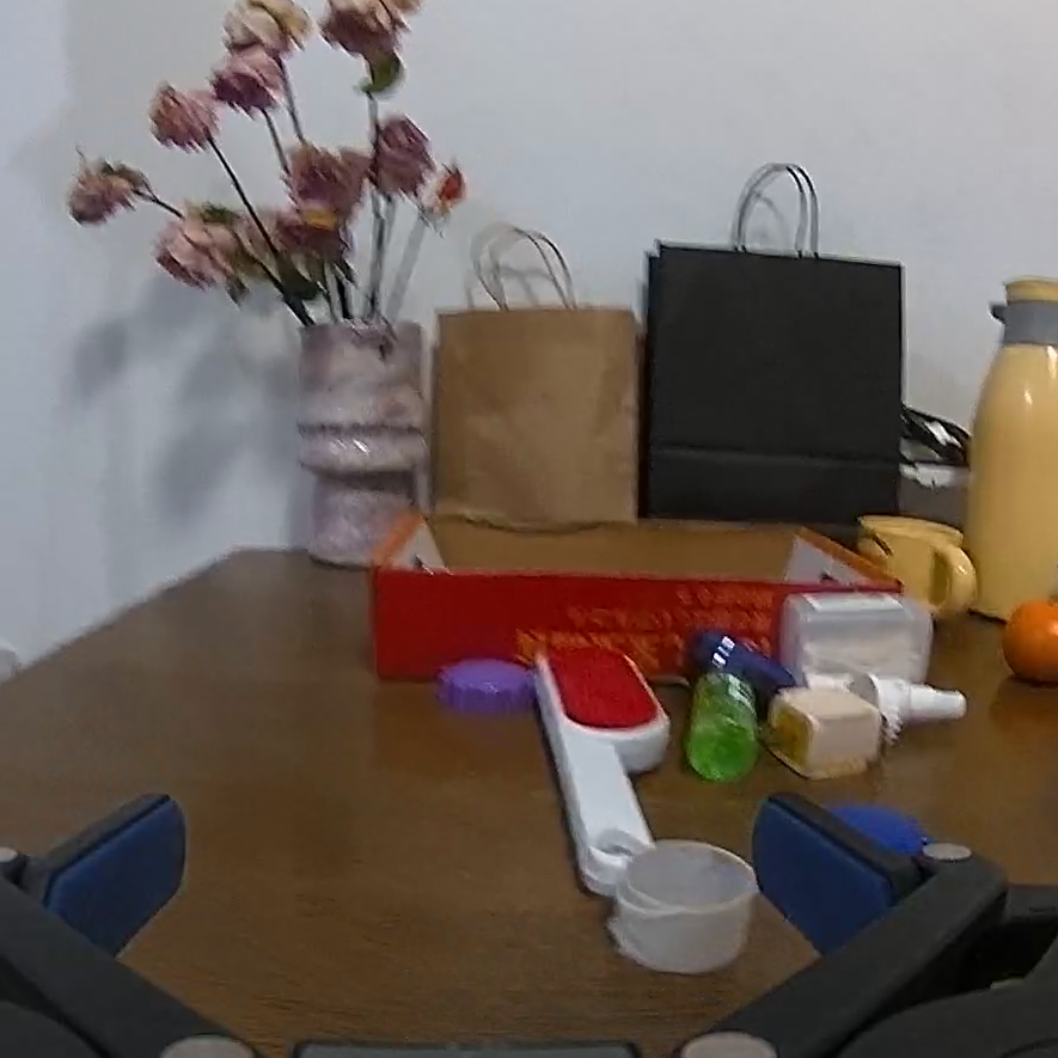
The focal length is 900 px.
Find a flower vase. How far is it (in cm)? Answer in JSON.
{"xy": [360, 374], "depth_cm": 82.2}
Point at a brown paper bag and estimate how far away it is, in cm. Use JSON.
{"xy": [533, 401], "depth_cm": 87.0}
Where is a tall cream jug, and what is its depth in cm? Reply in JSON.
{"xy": [1045, 433], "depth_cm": 65.0}
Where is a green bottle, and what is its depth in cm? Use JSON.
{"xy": [719, 746], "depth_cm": 39.8}
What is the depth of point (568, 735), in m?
0.398
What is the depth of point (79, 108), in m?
0.911
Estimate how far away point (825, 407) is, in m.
0.791
